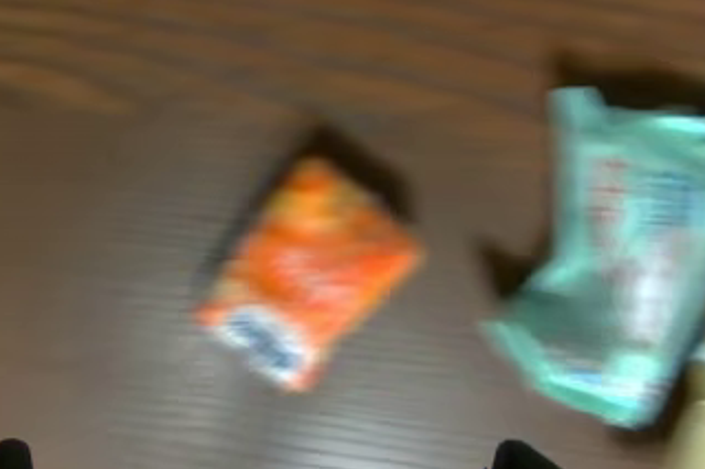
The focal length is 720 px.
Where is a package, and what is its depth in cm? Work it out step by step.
Location: (324, 258)
Edge pixels: (243, 351), (370, 197)
Size in pixels = √((370 − 243)² + (351 − 197)²) = 200 px
Real size ≈ 7.2 cm
Depth = focal length × real size / size in pixels = 720 × 7.2 / 200 = 25.9 cm
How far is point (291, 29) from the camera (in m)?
0.26
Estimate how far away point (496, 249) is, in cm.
27.5
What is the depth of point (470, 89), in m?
0.26
